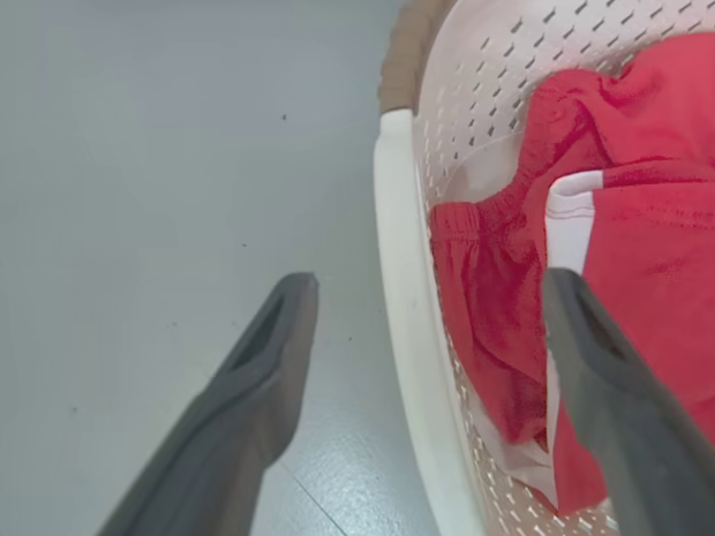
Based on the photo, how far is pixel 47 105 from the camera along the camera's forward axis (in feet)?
1.01

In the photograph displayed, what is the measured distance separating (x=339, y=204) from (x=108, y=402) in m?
0.15

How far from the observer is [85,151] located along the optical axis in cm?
30.4

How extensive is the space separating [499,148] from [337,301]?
0.357 feet

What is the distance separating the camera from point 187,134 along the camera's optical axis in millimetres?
301

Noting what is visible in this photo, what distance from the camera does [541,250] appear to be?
0.21m

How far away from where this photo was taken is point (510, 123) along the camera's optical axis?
23.1 centimetres

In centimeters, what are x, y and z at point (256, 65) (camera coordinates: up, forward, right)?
(10.8, 29.8, -5.4)

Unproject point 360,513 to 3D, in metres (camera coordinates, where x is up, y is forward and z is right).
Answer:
(-0.114, 0.279, 0.002)

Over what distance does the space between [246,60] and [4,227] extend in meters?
0.15

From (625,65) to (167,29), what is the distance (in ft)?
0.77

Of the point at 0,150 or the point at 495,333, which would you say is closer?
the point at 495,333

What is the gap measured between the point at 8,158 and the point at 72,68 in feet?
0.18

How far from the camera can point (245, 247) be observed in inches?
11.60

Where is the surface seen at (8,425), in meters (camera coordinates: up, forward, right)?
(-0.074, 0.300, -0.166)

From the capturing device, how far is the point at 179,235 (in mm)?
298

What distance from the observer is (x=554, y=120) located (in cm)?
21.3

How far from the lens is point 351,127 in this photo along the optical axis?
29.0 centimetres

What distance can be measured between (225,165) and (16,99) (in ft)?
0.38
